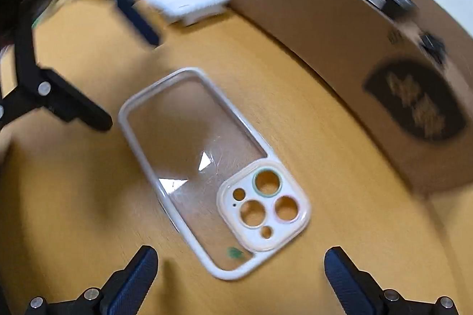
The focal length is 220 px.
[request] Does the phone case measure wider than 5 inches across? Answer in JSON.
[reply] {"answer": false}
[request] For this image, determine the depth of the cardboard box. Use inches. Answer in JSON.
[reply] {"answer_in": 5.1}
